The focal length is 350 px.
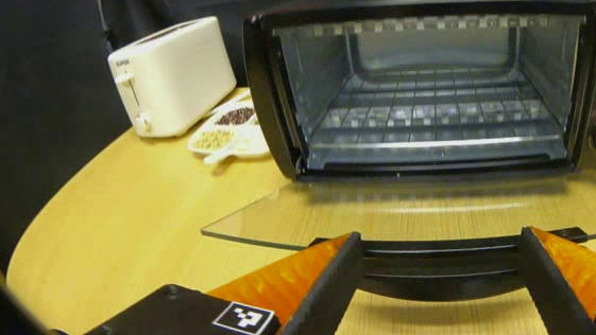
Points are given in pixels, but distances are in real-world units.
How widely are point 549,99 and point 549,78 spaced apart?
0.077 feet

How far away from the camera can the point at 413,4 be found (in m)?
0.197

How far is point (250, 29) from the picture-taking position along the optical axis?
9.88 inches

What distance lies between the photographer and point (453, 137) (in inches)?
11.66

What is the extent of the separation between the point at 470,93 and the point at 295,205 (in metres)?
0.249

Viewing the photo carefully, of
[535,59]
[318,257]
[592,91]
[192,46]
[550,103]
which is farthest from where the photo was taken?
[192,46]

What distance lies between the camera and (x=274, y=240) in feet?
1.024

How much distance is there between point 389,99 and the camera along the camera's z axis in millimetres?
389

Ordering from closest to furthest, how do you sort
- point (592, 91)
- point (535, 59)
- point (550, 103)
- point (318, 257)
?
point (318, 257), point (592, 91), point (550, 103), point (535, 59)

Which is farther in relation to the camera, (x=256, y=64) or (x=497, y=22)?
(x=256, y=64)

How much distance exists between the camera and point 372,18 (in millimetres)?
215

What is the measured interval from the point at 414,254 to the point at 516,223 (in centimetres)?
15.3

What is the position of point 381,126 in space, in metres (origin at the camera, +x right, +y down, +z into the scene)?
(0.087, -0.048, 0.341)

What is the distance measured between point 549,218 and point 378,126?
0.649 feet

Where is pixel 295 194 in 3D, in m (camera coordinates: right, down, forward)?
(-0.003, 0.032, 0.360)

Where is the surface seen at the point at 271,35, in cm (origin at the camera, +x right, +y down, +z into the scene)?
(-2.7, -11.4, 25.3)

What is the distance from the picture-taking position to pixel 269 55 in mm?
264

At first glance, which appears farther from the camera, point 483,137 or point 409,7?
point 483,137

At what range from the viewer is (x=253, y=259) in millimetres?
298

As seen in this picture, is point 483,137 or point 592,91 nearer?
point 592,91

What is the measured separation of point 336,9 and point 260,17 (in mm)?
63

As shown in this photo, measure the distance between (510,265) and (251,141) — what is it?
362 mm

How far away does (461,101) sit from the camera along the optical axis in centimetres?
34.4
